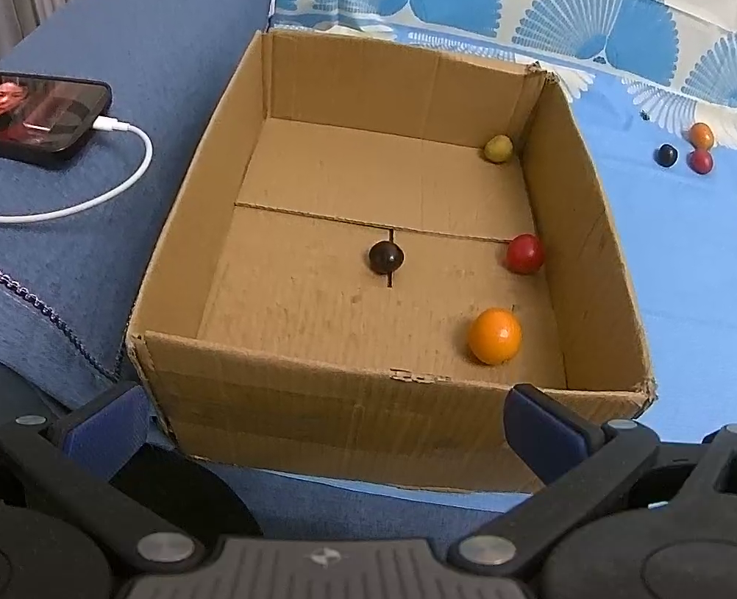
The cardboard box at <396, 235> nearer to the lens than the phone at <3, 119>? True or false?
false
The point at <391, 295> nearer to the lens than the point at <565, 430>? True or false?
false
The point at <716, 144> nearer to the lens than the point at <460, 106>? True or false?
false
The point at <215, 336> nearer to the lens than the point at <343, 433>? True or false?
false
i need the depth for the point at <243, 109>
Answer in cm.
42.8 cm
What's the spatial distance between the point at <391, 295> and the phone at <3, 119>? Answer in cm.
30.2 cm
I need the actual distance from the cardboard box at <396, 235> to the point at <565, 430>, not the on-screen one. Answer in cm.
35.5 cm
